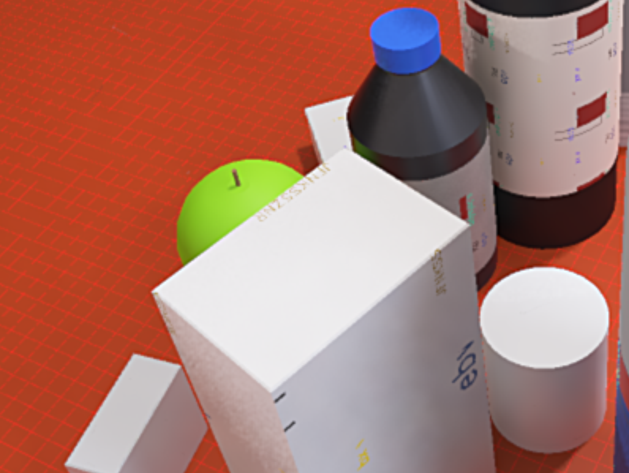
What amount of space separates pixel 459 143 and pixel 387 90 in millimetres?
40

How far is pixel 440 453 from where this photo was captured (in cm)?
44.7

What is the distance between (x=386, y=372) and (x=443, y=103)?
0.494ft

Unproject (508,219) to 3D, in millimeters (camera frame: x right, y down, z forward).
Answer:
(101, -9, 575)

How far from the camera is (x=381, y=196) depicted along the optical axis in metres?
0.394

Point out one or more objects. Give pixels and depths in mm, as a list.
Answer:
- bottle (427, 127): 489 mm
- cylinder (546, 358): 455 mm
- box (138, 445): 482 mm

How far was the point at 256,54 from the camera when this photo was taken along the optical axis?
29.12 inches

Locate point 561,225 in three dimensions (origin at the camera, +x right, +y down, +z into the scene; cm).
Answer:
(12.8, -0.6, 56.7)

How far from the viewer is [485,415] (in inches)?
18.09

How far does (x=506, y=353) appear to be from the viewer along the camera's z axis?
46.0cm

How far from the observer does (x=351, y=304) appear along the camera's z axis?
1.189 ft

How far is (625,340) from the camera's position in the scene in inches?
13.10

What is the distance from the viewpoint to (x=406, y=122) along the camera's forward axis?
489 mm
